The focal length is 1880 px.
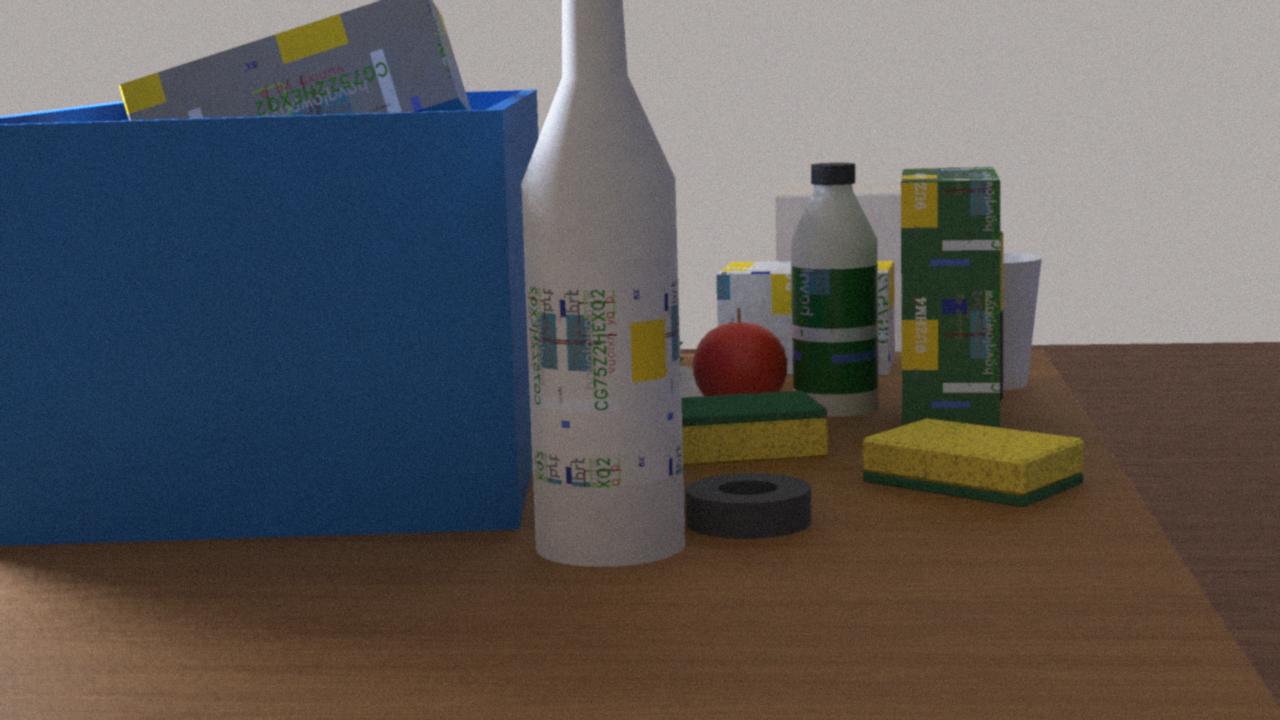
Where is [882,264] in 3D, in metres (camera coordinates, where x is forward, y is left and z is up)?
(1.444, -0.187, 0.073)

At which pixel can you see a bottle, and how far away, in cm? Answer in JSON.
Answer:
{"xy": [835, 297], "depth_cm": 125.0}

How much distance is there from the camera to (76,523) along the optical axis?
988 millimetres

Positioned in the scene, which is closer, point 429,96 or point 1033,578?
point 1033,578

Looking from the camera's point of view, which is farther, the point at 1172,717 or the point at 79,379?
the point at 79,379

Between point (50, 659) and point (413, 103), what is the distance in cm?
47.2

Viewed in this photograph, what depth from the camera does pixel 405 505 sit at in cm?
98.9

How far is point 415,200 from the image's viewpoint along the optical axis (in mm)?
962

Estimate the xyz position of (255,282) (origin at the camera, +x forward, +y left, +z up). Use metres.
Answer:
(0.968, 0.198, 0.040)

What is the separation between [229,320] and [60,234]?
0.096m

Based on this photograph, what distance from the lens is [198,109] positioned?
1.168 m

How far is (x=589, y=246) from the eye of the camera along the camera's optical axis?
0.893 metres

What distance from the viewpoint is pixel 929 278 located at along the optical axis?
113.3 cm

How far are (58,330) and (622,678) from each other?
390 millimetres

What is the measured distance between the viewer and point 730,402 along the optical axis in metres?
1.164

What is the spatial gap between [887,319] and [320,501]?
55.3cm

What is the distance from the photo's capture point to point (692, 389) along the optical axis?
1.372 m

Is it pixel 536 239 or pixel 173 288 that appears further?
pixel 173 288
